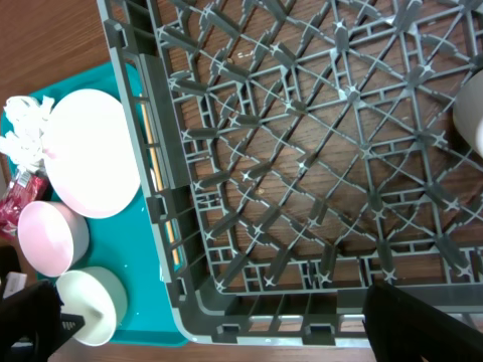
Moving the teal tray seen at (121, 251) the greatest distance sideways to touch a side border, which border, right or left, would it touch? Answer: right
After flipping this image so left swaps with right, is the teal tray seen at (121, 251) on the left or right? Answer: right
